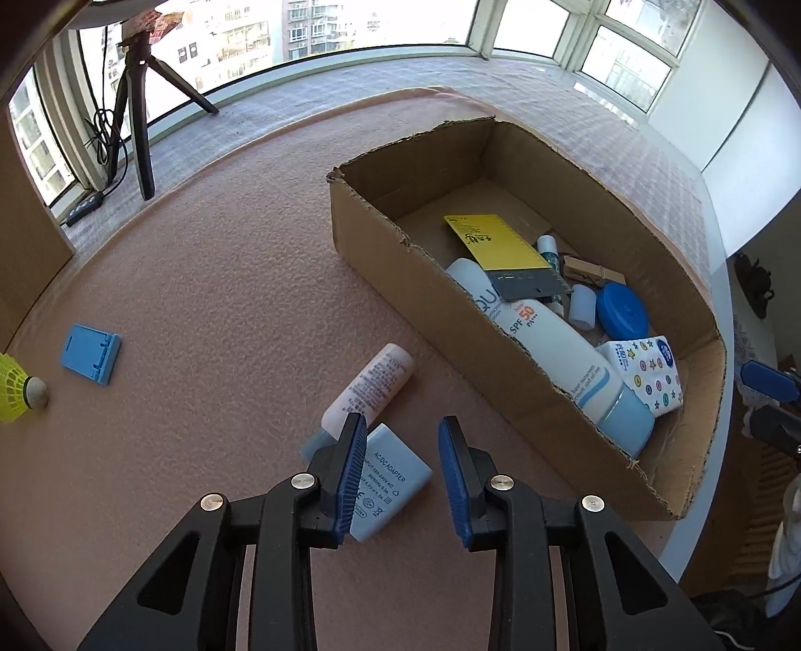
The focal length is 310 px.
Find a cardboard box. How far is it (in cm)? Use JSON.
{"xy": [431, 281], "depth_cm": 12.5}
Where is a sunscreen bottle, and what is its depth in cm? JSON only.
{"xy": [556, 351], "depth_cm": 13.3}
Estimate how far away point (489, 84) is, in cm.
41.8
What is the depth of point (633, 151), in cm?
42.2
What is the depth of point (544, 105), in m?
0.413
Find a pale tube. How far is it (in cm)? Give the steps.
Position in the image: (373, 388)
Edges: (331, 437), (406, 352)
Apparent size = √((406 − 331)² + (437 − 352)²) = 113 px
Real size ≈ 5.4 cm
Depth = focal length × real size ÷ apparent size = 310 × 5.4 ÷ 113 = 14.8 cm
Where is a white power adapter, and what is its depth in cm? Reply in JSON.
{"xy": [388, 478], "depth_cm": 12.2}
